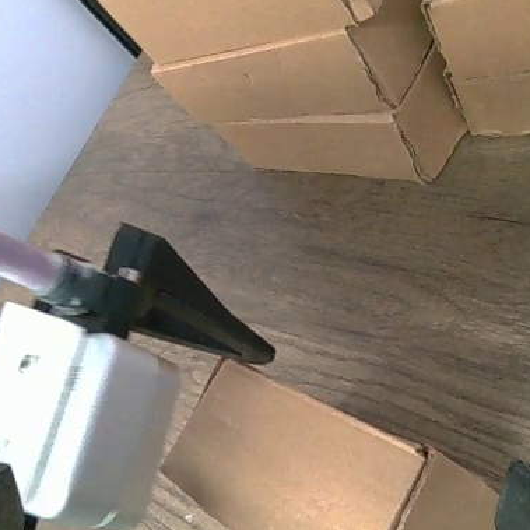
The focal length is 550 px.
In the wrist camera frame, the gripper points at the paper box at pixel (189, 11) by going up.
The fingertips would draw even with the paper box at pixel (189, 11) after a forward move of 29.7 cm.
Horizontally, the paper box at pixel (189, 11) is offset from the gripper to the left.
